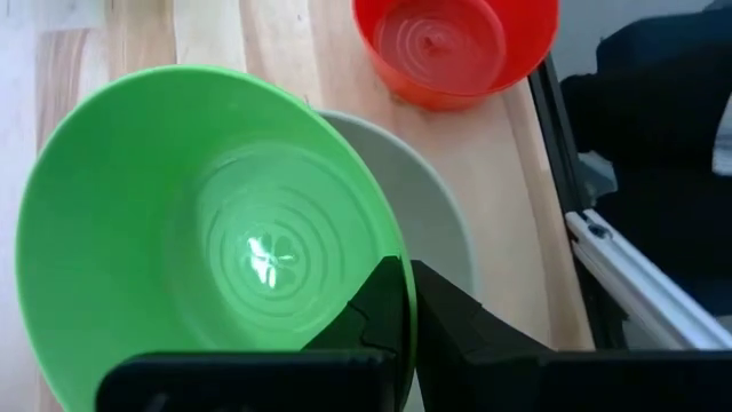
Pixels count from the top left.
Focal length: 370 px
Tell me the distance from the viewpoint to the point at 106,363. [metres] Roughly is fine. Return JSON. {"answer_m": 0.12}
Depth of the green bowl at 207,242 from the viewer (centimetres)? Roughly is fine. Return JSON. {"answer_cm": 15}
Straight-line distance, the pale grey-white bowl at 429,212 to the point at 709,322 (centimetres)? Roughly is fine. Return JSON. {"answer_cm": 14}
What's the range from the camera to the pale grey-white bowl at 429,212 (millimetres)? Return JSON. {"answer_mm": 178}
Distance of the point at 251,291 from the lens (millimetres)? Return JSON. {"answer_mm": 148}
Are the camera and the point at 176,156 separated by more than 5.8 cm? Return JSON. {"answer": true}
